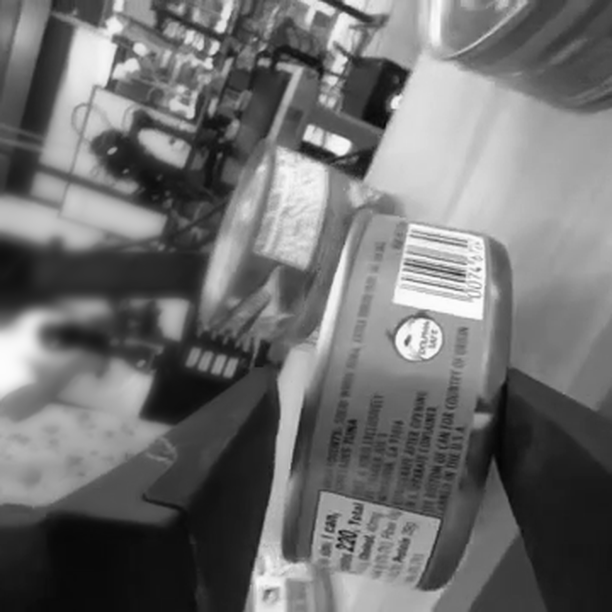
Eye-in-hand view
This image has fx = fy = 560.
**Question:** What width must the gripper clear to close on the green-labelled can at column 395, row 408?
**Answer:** I'd put it at 3.3 centimetres.

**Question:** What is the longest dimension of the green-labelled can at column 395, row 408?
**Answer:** It's about 7.1 centimetres long.

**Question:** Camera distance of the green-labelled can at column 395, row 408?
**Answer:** 9.8 centimetres, roughly.

